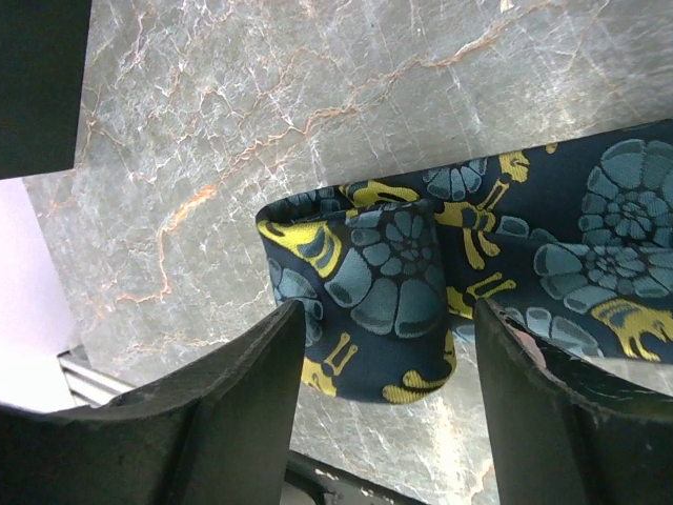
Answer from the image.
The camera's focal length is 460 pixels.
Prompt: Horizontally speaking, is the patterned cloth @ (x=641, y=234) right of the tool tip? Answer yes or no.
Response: yes

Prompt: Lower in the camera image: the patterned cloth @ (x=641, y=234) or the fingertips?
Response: the fingertips

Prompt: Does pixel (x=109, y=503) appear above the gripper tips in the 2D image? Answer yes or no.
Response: no

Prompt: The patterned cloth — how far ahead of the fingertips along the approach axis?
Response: ~0.6 cm

